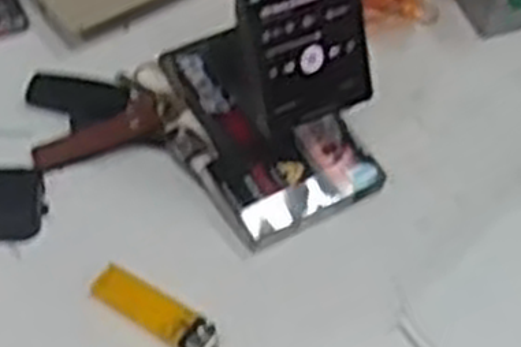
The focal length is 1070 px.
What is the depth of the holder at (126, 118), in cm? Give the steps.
Opposite edges: (31, 156), (205, 135)
Physical span ~ 11.5 cm
Apparent span = sqrt((205 - 31)**2 + (156 - 135)**2) = 175 px
Depth = focal length * physical span / apparent span = 1070 * 11.5 / 175 = 70.3 cm
